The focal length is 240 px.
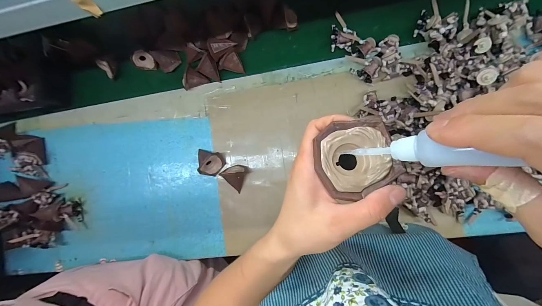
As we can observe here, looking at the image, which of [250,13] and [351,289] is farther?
[250,13]

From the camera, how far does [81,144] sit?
680mm

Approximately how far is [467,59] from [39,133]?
111.0 cm

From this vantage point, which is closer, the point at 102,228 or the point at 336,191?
the point at 336,191

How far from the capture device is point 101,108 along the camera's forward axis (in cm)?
68.0

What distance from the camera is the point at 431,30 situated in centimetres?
52.2

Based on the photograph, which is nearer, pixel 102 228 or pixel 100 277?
pixel 100 277

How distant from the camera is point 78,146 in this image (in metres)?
0.68

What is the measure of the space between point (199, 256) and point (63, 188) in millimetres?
438

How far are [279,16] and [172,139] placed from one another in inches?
16.36

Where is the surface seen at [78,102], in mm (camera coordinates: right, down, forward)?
(-553, -146, 681)

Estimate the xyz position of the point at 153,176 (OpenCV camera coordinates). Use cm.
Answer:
(-31.5, 6.2, 63.9)

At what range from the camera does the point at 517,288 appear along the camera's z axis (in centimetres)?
60.7

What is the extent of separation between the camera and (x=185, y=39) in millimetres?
612

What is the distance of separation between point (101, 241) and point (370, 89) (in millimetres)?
802

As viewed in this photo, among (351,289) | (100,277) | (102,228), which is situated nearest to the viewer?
(351,289)

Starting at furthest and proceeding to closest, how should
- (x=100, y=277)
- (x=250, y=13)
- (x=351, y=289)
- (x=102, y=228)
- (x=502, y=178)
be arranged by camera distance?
(x=102, y=228)
(x=250, y=13)
(x=100, y=277)
(x=351, y=289)
(x=502, y=178)

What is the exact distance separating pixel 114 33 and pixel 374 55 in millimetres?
683

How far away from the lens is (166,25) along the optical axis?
1.951 feet

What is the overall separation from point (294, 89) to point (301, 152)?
41.3cm

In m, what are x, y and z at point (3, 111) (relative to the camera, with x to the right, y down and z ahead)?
(-0.877, -0.136, 0.781)

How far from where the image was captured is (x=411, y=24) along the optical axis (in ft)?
1.82

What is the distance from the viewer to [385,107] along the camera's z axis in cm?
50.1
